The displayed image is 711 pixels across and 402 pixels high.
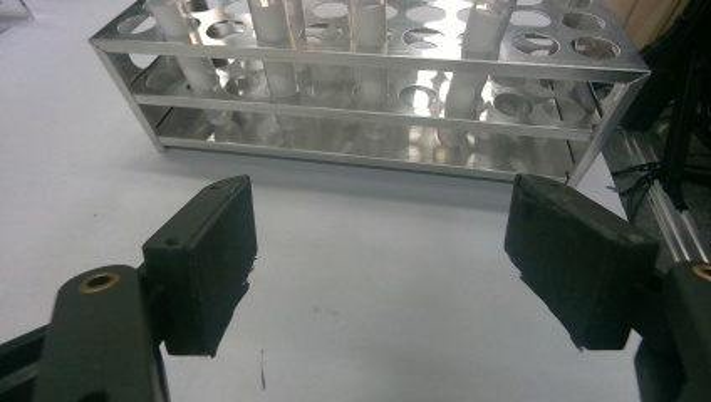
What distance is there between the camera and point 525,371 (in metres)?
0.139

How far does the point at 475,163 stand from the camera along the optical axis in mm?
188

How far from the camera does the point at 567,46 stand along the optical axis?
15.0 cm

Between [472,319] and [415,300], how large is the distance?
0.081ft

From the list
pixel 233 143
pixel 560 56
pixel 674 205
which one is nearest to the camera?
pixel 560 56

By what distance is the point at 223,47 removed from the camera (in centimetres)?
16.3

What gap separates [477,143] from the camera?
0.186 metres

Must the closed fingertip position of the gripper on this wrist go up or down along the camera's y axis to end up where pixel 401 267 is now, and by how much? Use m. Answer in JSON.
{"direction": "down", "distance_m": 0.024}

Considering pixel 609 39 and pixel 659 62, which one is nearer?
pixel 609 39

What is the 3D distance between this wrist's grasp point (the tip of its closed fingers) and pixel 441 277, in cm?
6.8

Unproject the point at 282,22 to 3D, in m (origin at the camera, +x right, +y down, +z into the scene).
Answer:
(-0.032, -0.078, 0.160)

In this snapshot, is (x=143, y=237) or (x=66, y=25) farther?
(x=66, y=25)

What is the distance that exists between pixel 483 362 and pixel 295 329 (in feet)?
0.251

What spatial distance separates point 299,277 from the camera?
169mm

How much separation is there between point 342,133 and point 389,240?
61 millimetres

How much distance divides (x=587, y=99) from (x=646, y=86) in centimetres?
134.0

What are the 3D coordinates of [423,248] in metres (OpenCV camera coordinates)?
(0.033, 0.023, 0.176)

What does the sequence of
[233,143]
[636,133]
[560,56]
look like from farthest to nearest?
[636,133]
[233,143]
[560,56]

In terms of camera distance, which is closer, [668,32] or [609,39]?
[609,39]

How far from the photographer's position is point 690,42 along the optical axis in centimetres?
100.7

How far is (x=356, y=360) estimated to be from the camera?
0.144 m

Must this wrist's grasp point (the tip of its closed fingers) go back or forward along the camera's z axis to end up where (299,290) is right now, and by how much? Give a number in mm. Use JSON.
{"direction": "forward", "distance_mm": 52}

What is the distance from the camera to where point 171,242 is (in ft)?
0.228

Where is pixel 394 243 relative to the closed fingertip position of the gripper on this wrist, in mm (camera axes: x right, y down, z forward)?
(11, 14, 66)

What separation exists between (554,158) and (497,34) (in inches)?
3.00

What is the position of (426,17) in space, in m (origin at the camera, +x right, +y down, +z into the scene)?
(0.034, -0.087, 0.172)
